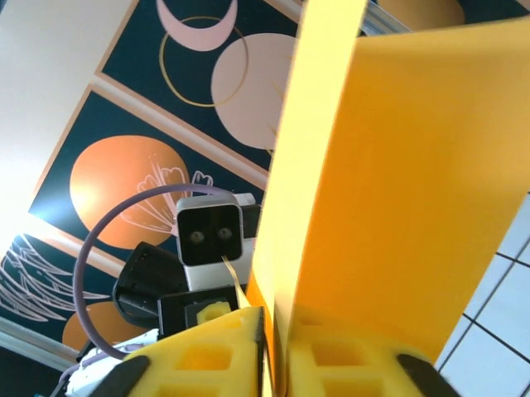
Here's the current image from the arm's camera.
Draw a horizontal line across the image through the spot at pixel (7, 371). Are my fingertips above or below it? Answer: above
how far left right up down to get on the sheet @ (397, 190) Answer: 1.2 inches to the right / 1.5 inches up
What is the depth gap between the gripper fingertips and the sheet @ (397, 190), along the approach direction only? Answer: 0.3 inches
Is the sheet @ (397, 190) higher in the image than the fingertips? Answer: yes
